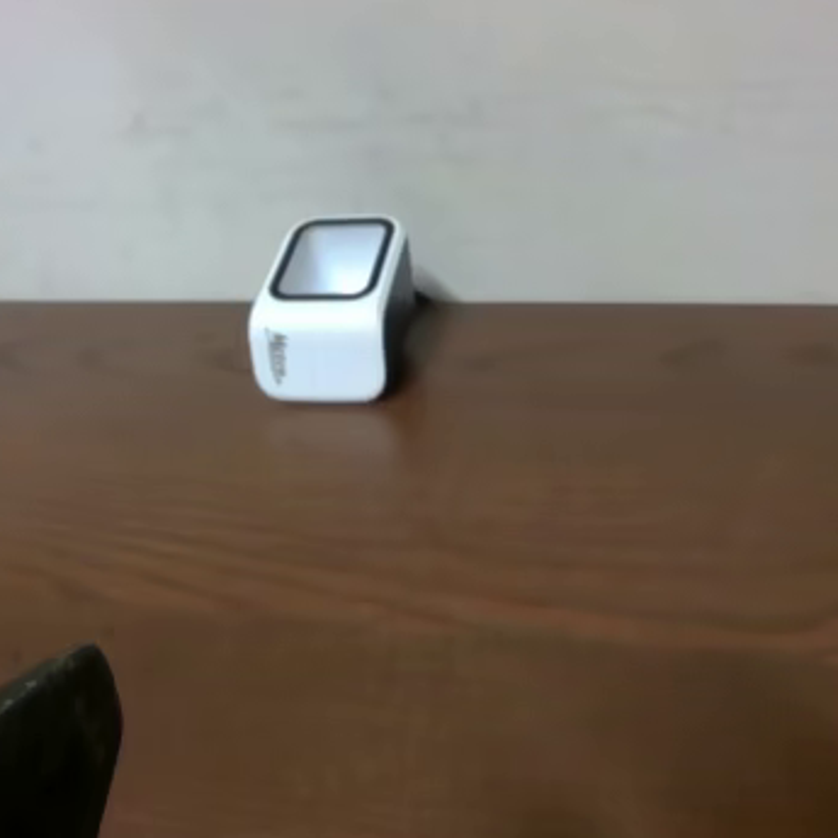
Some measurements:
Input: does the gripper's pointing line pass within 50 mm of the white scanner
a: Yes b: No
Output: b
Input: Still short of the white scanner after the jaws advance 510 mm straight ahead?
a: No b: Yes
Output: a
